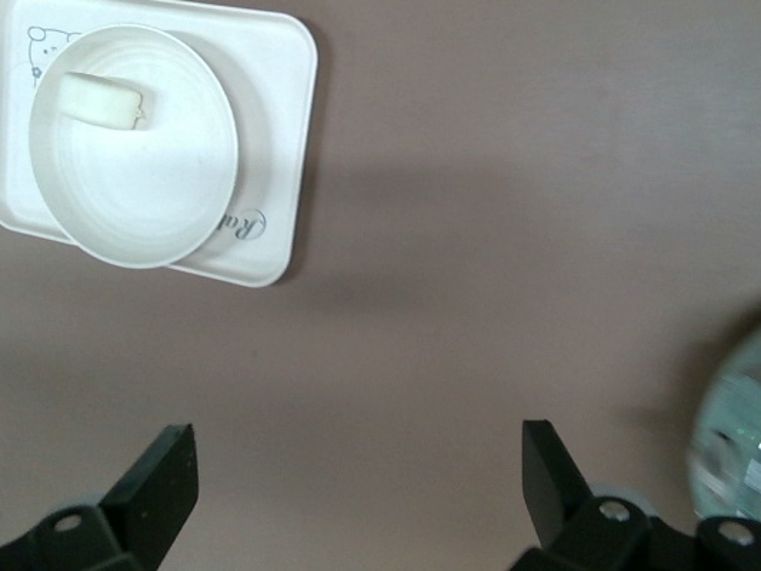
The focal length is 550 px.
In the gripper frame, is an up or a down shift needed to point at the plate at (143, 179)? Move up.
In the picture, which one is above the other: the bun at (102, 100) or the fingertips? In the picture, the bun at (102, 100) is above the fingertips.
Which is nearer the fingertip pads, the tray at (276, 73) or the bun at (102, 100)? Should be the tray.
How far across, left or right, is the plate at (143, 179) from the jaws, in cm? For the plate at (143, 179): 20.6 centimeters left.
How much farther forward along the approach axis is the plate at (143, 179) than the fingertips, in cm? Roughly 32.8 centimeters.
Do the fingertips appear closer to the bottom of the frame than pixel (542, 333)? Yes.
